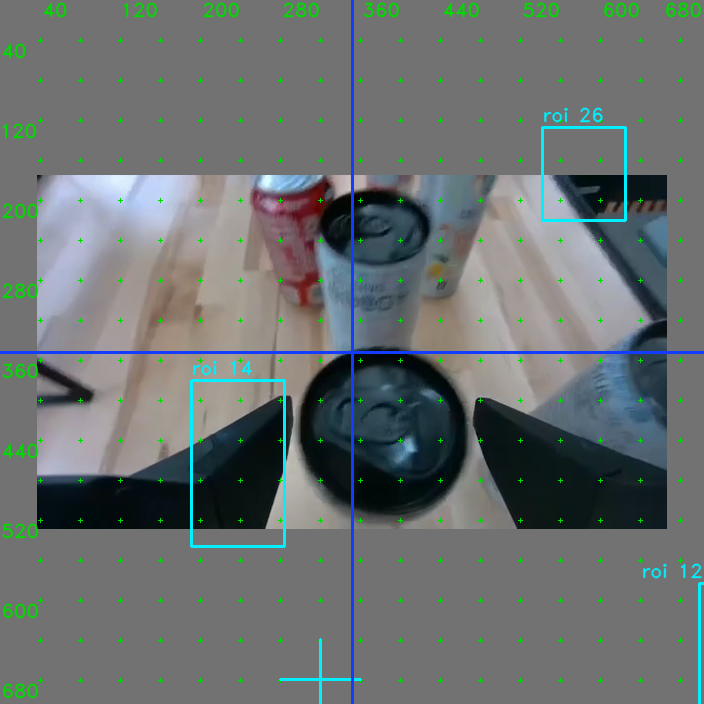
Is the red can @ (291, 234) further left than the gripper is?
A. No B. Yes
B
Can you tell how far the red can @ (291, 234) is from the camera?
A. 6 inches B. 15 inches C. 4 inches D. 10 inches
D
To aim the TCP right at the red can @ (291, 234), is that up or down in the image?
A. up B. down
A
